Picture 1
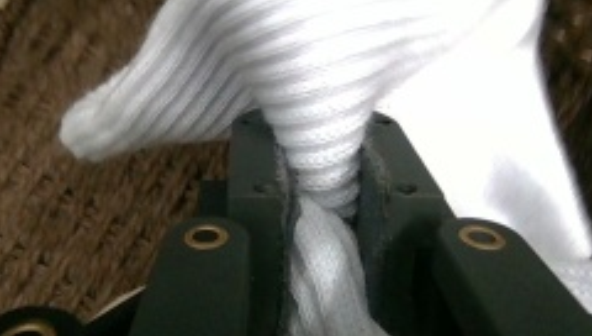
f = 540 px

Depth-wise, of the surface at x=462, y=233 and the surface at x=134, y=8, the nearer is the surface at x=462, y=233.
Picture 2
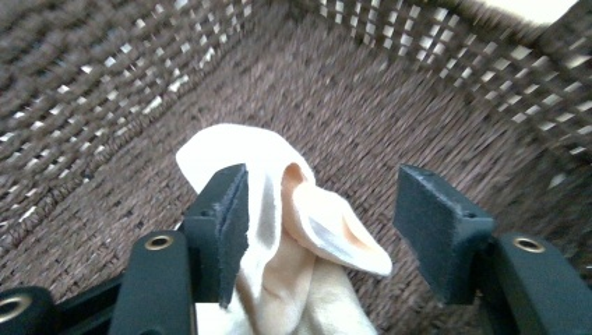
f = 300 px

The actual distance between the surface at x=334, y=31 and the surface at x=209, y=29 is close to 0.09 m.
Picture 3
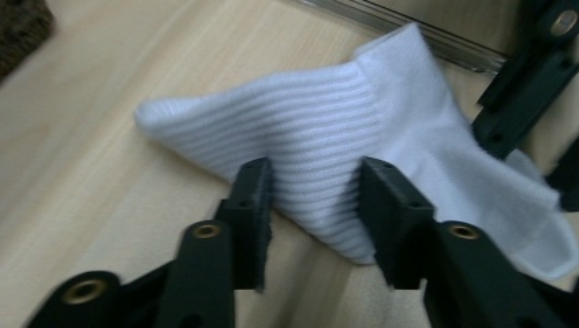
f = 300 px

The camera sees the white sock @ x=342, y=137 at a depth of 0.09 m.
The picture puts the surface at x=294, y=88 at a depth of 0.08 m.
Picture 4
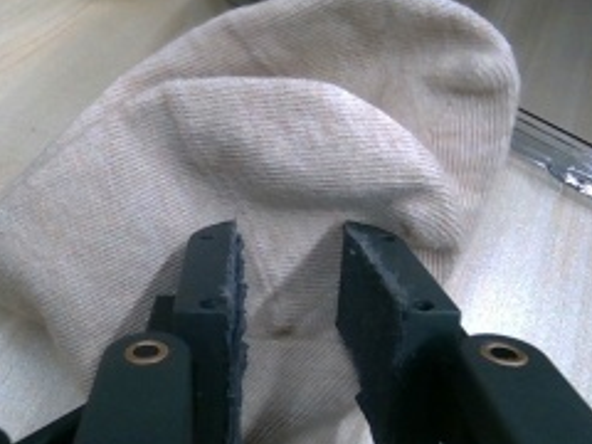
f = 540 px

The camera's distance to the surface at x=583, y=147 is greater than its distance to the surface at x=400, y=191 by 0.09 m.
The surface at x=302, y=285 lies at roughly 0.09 m from the camera.
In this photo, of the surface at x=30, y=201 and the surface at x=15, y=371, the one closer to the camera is the surface at x=30, y=201.
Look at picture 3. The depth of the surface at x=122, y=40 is 0.15 m.
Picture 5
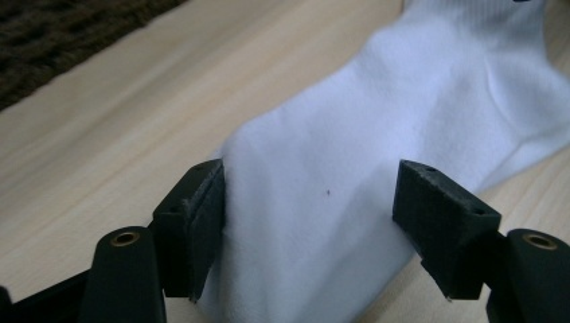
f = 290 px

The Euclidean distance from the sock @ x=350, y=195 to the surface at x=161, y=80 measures 0.11 m.
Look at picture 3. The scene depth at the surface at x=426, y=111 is 0.10 m.
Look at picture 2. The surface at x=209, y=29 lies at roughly 0.20 m from the camera.
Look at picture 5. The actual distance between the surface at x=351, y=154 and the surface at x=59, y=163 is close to 0.13 m.
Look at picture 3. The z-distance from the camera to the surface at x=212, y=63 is 0.14 m.
